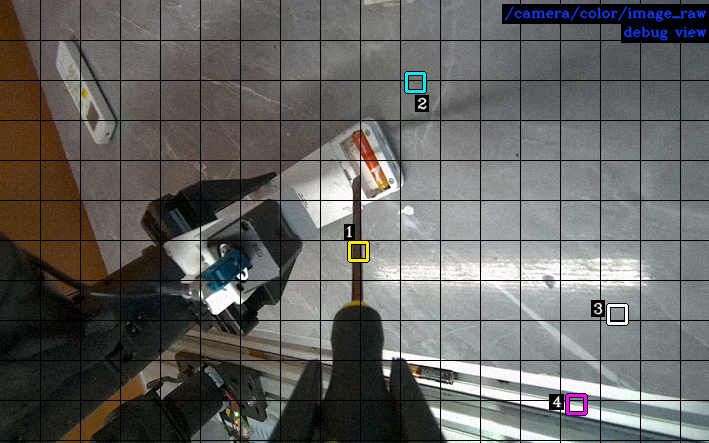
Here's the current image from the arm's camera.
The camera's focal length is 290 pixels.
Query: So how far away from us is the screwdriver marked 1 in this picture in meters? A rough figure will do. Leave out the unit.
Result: 0.13
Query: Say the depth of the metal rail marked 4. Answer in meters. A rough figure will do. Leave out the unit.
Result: 0.20
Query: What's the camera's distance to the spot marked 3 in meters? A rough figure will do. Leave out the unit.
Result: 0.17
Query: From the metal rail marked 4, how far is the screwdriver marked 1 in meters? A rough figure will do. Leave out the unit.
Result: 0.20
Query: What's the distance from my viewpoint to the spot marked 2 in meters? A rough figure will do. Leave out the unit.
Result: 0.19
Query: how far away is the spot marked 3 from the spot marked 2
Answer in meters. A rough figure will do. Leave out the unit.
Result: 0.19
